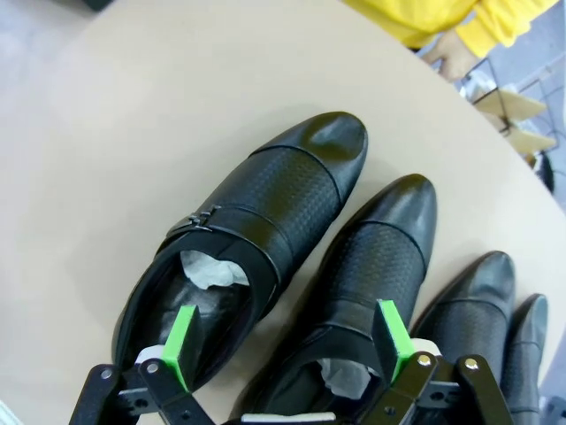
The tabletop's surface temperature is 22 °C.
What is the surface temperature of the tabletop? 22 °C
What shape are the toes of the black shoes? Rounded and tapered
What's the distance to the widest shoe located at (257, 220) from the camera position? Around 189 mm.
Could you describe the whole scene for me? Several black shoes with textured uppers sit on a pale tabletop, and white stuffing is visible inside two of them. Two dark gripper fingers with bright green edges reach in from the bottom of the view. A person in a yellow top is partly visible beyond the table's edge.
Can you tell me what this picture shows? A gripper with green-edged fingers is reaching over black shoes on a pale table, with someone in yellow nearby.
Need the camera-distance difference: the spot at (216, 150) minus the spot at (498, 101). Around -778 mm.
